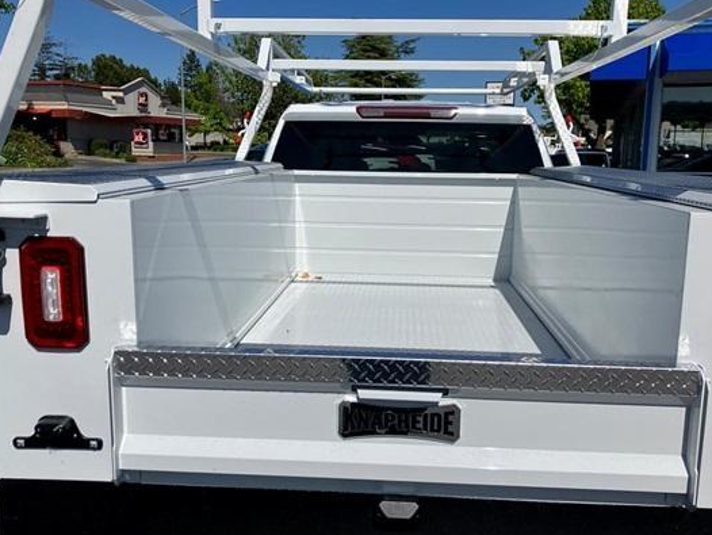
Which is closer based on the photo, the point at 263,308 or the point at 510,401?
the point at 510,401

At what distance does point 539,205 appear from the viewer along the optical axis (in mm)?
3604

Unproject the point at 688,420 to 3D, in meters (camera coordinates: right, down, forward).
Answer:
(0.88, 0.41, 1.86)

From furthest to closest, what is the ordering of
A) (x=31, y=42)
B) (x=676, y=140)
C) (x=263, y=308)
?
(x=676, y=140) → (x=263, y=308) → (x=31, y=42)

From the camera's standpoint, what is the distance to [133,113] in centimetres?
6398

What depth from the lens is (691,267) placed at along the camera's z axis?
177cm

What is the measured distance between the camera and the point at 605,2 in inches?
1158

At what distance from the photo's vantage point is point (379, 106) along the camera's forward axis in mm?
4682

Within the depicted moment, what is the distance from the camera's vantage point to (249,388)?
1.98 metres

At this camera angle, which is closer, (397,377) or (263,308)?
(397,377)

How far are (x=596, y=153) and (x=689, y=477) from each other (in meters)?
16.9

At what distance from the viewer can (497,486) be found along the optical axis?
6.32 feet

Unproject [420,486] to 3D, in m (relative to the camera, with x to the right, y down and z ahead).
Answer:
(0.18, 0.61, 1.94)

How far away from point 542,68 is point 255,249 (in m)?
2.92

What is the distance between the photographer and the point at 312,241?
4.48 meters

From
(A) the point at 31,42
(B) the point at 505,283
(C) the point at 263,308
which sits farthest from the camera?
(B) the point at 505,283

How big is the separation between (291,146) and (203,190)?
2272mm

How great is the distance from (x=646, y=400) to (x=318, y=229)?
2895 mm

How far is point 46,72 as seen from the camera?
7555 cm

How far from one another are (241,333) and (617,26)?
8.81 ft

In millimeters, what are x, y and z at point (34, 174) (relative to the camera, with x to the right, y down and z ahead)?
(-990, -288, 2159)

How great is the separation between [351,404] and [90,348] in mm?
745

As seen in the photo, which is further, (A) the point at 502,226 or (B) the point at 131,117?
(B) the point at 131,117
